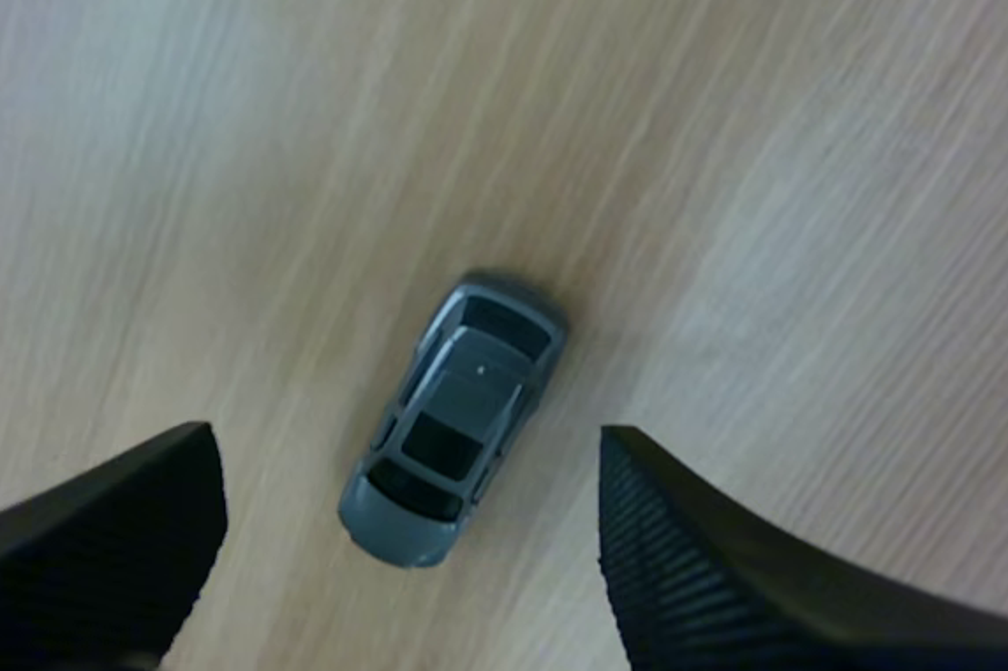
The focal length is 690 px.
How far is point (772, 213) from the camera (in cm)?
13.7
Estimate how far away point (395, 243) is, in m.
0.142
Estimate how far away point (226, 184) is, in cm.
14.1
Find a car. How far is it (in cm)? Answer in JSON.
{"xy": [489, 349], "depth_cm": 12.9}
